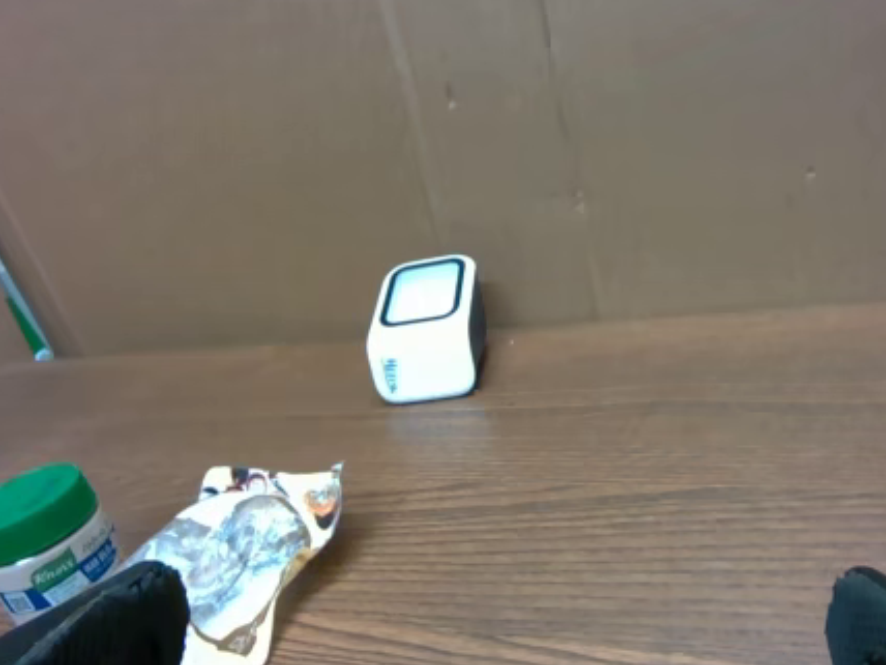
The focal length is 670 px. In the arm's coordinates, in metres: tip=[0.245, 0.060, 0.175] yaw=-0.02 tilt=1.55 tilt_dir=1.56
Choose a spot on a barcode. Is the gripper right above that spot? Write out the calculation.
Barcode: at (17, 603)
Where the gripper would land: below the picture
Error right in the picture ~ -0.321 m
Error up in the picture ~ 0.206 m
Picture right, in the arm's axes = (cos(yaw), sin(yaw)) = (cos(-0.02), sin(-0.02)) = (1.000, -0.020)
Picture up, in the arm's axes = (-sin(yaw), cos(yaw)) = (0.020, 1.000)
Move = error right * picture right + error up * picture up = -0.321 * (1.000, -0.020) + 0.206 * (0.020, 1.000) = (-0.317, 0.212) m
New position = tip + move = (0.245, 0.060) + (-0.317, 0.212) = (-0.072, 0.272) m
Length of the move = sqrt((-0.317)**2 + 0.212**2) = 0.381 m
Lined up (within 0.02 m)? 0.381 >= 0.02, so no
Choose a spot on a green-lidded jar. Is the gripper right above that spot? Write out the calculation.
Green-lidded jar: at (36, 537)
Where the gripper would land: below the picture
Error right in the picture ~ -0.295 m
Error up in the picture ~ 0.214 m
Picture right, in the arm's axes = (cos(yaw), sin(yaw)) = (cos(-0.02), sin(-0.02)) = (1.000, -0.020)
Picture up, in the arm's axes = (-sin(yaw), cos(yaw)) = (0.020, 1.000)
Move = error right * picture right + error up * picture up = -0.295 * (1.000, -0.020) + 0.214 * (0.020, 1.000) = (-0.291, 0.220) m
New position = tip + move = (0.245, 0.060) + (-0.291, 0.220) = (-0.046, 0.280) m
Length of the move = sqrt((-0.291)**2 + 0.220**2) = 0.365 m
Lined up (within 0.02 m)? 0.365 >= 0.02, so no
